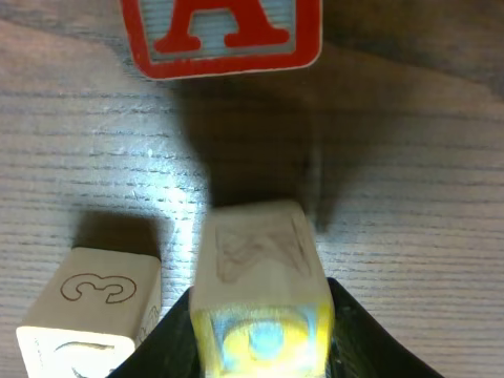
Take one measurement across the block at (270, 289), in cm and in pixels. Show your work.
Real size: about 3.1 cm
Opposite edges: (192, 289), (329, 289)
Apparent size = 329 - 192 = 137 px
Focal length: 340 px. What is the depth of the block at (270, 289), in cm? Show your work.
Distance from the camera = focal length * real size / apparent size = 340 * 3.1 / 137 = 7.7 cm
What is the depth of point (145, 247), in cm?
10.9
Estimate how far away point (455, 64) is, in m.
0.082
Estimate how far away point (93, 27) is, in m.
0.078
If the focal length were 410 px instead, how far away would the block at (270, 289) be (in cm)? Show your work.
Distance from the camera = focal length * real size / apparent size = 410 * 3.1 / 137 = 9.3 cm
